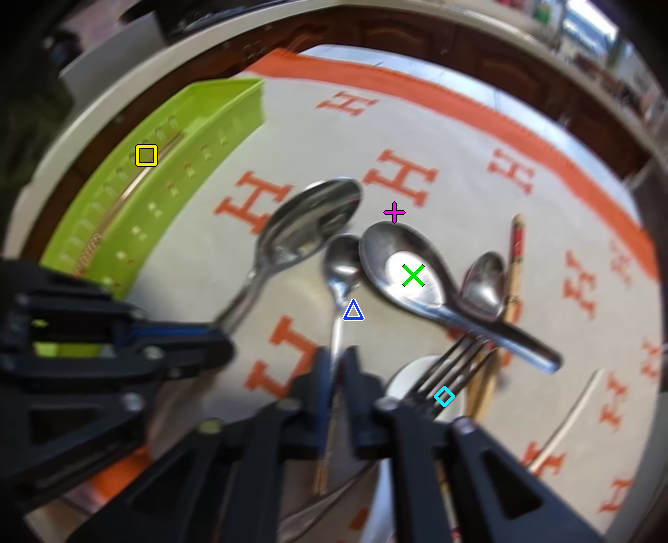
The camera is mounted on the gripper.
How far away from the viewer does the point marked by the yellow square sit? Approximately 18.8 cm.
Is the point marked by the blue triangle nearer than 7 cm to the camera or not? Nope.
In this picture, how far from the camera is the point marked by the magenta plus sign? Approximately 15.9 cm.
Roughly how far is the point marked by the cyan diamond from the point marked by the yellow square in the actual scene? Approximately 32.9 cm.
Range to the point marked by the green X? Approximately 13.1 cm.
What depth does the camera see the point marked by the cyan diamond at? Approximately 11.3 cm.
